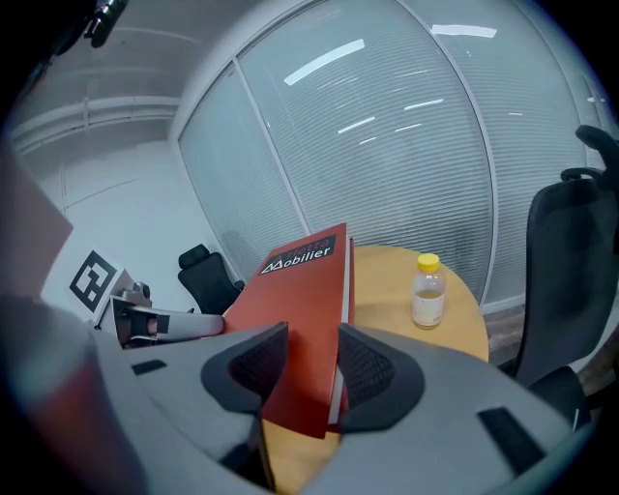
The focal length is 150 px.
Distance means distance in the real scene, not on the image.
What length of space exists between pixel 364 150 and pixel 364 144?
2.9 cm

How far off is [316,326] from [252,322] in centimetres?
7.0

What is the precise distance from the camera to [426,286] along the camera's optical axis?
0.224 m

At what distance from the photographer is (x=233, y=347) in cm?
6.2

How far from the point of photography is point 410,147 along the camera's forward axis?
0.517 metres

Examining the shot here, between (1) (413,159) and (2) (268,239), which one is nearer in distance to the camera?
(1) (413,159)

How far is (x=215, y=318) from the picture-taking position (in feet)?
0.472

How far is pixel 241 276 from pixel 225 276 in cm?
17.5

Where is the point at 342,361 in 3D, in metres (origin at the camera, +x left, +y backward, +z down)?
(-0.022, -0.086, 0.079)

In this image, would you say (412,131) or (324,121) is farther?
(324,121)

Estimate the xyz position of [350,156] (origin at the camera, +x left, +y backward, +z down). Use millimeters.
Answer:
(-200, -651, -467)

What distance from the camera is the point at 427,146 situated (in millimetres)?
480

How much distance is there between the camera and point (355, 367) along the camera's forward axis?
2.85 inches

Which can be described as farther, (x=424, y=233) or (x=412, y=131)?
(x=424, y=233)

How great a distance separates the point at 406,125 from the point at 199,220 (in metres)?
1.920

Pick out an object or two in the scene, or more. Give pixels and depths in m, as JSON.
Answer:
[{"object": "bottle", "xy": [426, 291], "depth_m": 0.224}]

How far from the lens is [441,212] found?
0.576m

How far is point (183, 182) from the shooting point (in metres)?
1.185
